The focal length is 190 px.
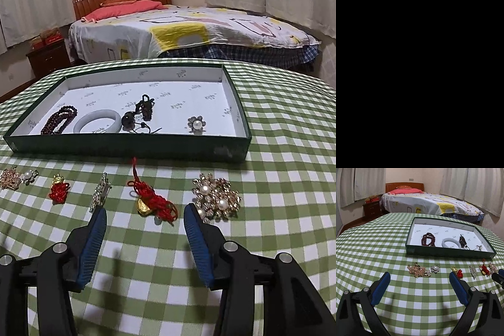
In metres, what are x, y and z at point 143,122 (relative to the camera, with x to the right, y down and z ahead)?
(-0.031, -0.059, 0.247)

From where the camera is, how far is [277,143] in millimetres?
218

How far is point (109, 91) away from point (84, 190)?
0.226 meters

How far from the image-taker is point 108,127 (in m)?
0.239

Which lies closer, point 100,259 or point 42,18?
point 100,259

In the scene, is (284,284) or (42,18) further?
(42,18)

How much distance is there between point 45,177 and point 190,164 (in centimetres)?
17.3

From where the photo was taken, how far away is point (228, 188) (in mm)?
174

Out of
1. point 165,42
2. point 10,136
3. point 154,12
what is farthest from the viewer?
point 154,12

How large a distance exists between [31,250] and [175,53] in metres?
0.624

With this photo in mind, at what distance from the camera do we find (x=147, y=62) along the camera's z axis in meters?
0.491

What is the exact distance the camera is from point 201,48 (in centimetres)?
58.5

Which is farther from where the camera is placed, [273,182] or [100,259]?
[273,182]

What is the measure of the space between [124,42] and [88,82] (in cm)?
42.4

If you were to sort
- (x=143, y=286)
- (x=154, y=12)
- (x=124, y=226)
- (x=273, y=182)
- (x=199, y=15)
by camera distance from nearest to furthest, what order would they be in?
(x=143, y=286)
(x=124, y=226)
(x=273, y=182)
(x=199, y=15)
(x=154, y=12)

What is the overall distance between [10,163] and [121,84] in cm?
25.3

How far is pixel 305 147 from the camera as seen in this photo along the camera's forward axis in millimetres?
210

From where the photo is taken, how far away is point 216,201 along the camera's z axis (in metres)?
0.158

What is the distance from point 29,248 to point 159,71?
344 millimetres

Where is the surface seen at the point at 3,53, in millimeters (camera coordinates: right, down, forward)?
(-1884, -1352, 1327)

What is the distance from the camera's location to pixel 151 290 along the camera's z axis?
12.3 cm

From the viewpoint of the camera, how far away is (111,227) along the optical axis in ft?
0.521

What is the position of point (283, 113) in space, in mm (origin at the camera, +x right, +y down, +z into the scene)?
(186, -84, 261)
